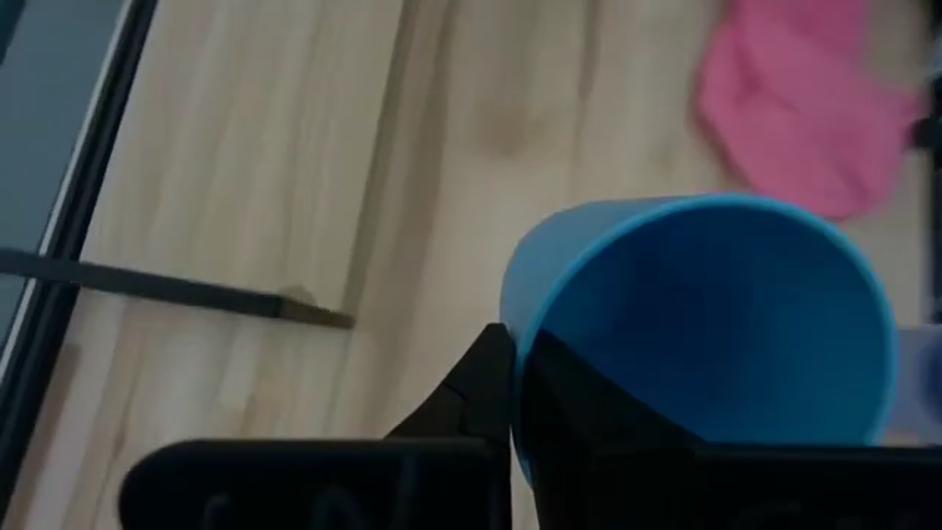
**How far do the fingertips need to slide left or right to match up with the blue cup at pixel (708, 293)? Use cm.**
6.0 centimeters to the right

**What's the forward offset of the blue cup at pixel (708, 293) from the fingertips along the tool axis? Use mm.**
roughly 36 millimeters

